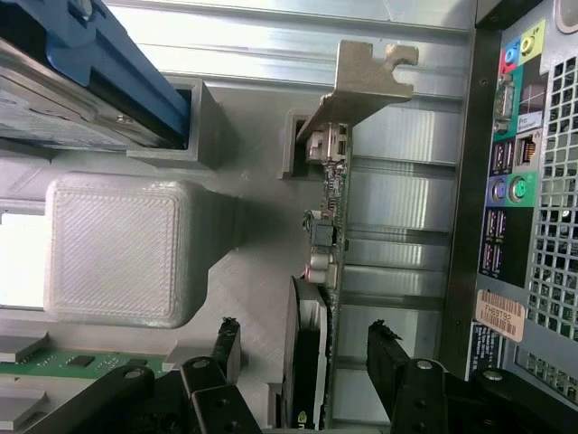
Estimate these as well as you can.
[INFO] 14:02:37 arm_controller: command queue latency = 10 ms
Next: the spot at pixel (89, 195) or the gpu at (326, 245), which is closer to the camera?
The spot at pixel (89, 195)
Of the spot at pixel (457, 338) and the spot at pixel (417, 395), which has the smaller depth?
The spot at pixel (417, 395)
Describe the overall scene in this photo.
A robot's black gripper reaches in from the bottom edge over a grey metal surface. A circuit card with a metal bracket stands upright near the middle, with a translucent plastic container and a blue object to the left. On the right is the back panel of a computer with coloured ports and a perforated metal grille.
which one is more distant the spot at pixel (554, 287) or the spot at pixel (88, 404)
The spot at pixel (554, 287)
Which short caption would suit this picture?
An open gripper approaches an upright circuit card beside a computer's back panel.
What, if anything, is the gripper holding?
The gripper is not holding anything; its two black fingers are open.
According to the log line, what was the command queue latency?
The command queue latency was 10 ms.
